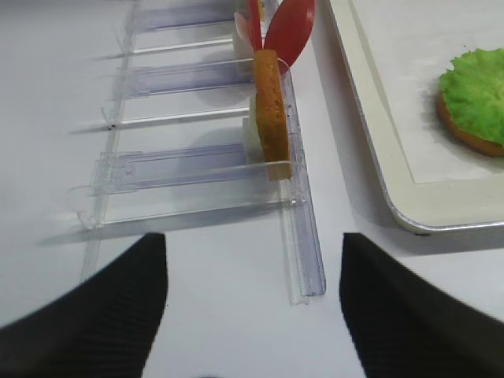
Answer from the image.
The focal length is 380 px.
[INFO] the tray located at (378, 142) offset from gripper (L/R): 4.3in to the right.
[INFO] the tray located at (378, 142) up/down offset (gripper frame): 1.1in down.
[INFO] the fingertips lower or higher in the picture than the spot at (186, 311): Higher.
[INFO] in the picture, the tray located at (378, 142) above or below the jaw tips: Above.
